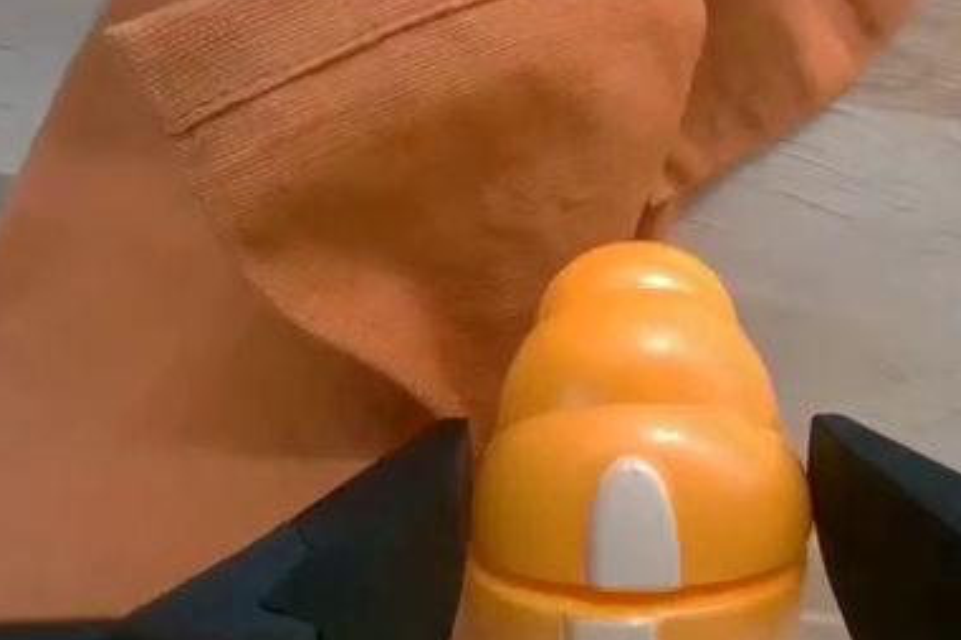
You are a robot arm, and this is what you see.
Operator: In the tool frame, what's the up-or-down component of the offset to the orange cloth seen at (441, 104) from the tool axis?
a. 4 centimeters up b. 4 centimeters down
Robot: a
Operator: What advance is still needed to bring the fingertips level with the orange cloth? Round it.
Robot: 3 centimeters
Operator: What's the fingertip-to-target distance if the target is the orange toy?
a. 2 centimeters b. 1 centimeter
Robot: a
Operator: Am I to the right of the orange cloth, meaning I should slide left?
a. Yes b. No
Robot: a
